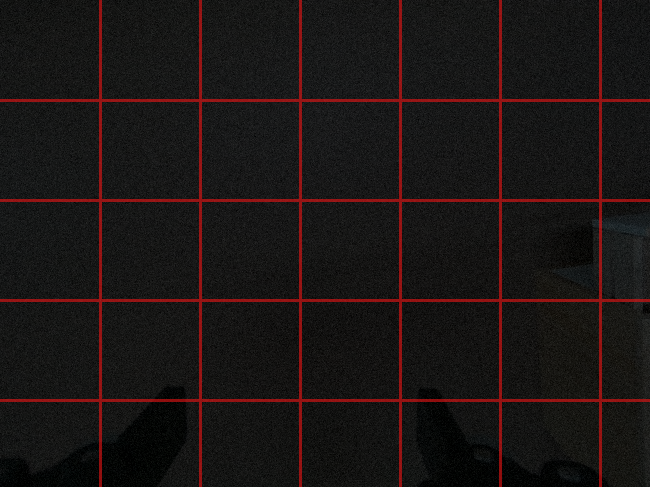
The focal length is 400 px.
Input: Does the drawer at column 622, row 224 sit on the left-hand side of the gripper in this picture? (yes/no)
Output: No
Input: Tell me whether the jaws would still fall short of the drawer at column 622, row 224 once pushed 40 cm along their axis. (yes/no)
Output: No
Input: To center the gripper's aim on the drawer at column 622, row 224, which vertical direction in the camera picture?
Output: In the camera picture, the jaws need to travel toward the drawer at column 622, row 224 by going up.
